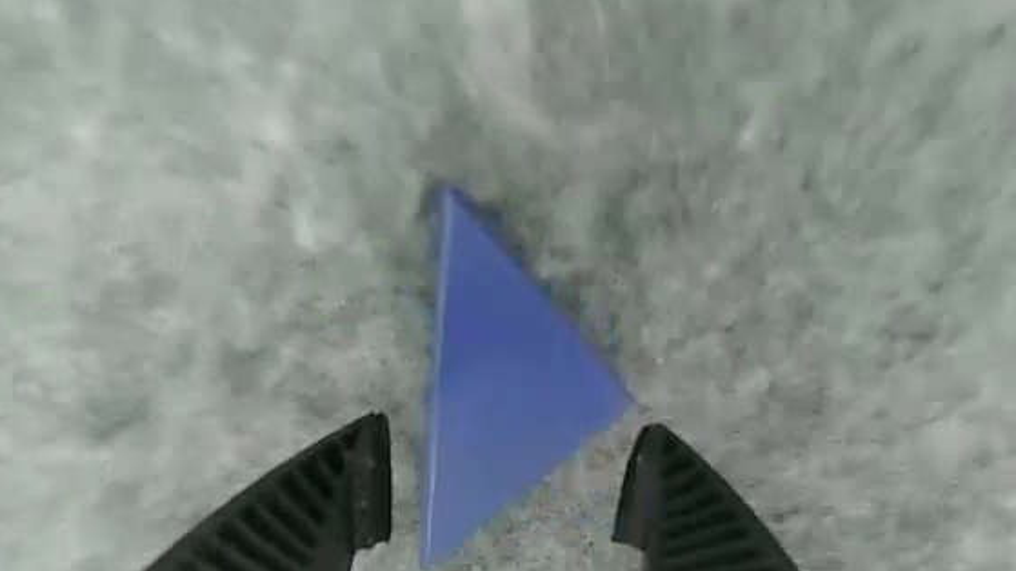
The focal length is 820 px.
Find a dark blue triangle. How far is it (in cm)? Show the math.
Pixel: (498, 371)
Edges: (431, 375), (624, 383)
Size in pixels = sqrt((624 - 431)^2 + (383 - 375)^2) = 193 px
True size ≈ 3.4 cm
Depth = focal length * true size / size in pixels = 820 * 3.4 / 193 = 14.4 cm
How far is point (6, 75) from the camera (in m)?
0.137
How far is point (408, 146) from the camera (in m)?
0.138
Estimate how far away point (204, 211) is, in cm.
14.1
